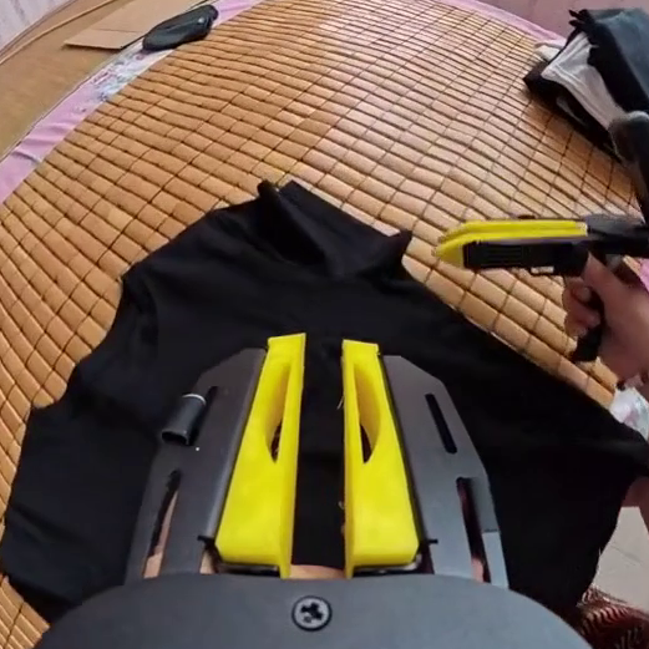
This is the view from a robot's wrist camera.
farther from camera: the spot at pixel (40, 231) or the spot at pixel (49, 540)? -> the spot at pixel (40, 231)
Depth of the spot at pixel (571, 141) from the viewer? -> around 421 millimeters
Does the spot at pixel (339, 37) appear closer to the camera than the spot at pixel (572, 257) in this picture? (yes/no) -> no
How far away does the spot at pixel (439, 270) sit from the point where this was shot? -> around 347 millimeters
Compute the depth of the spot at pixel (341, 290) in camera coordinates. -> around 328 millimeters
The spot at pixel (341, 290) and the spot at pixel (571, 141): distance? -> around 455 millimeters
